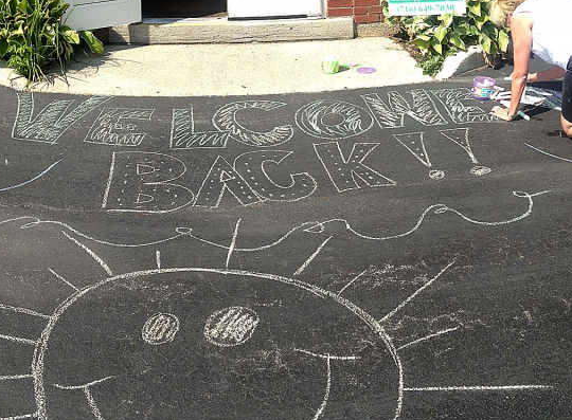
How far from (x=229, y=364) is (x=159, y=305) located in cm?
61

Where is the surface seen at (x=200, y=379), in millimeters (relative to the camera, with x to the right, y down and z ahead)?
(-380, 755, 3230)

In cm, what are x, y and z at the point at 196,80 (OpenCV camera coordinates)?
(-84, -122, 688)

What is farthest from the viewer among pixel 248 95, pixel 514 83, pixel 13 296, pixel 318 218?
pixel 248 95

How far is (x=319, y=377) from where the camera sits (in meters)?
3.23

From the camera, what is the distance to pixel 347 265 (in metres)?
4.06

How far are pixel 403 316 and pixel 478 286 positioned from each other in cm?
51

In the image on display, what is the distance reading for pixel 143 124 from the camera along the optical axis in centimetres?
598

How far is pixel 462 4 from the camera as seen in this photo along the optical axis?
273 inches

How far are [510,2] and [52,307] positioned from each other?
13.1ft

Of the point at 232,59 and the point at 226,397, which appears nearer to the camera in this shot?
the point at 226,397

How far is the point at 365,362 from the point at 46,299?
1686 millimetres

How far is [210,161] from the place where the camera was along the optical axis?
539 centimetres

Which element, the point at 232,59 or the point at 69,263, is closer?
the point at 69,263

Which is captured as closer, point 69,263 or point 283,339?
point 283,339

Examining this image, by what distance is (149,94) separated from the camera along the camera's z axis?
21.7 feet

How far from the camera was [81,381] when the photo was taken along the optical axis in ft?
10.6

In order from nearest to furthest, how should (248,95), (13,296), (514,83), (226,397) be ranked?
(226,397) → (13,296) → (514,83) → (248,95)

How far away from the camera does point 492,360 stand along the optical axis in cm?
330

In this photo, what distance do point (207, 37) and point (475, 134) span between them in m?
3.43

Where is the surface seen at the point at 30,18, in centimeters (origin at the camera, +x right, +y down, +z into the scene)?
(-235, -176, 673)

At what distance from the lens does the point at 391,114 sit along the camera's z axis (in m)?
6.10

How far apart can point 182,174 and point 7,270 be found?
1527 millimetres
